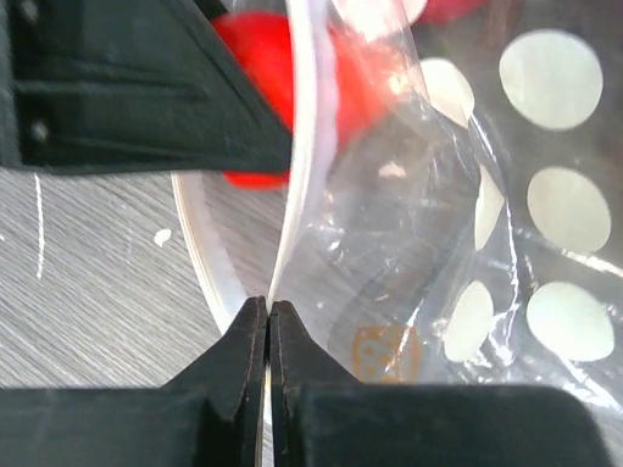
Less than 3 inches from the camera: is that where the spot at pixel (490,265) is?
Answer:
no
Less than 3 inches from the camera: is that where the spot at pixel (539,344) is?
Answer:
no
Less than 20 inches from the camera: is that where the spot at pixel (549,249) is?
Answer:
yes
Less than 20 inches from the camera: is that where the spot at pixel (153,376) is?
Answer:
yes
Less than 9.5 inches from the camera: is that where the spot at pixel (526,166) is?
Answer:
yes
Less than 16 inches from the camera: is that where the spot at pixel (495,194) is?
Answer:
yes
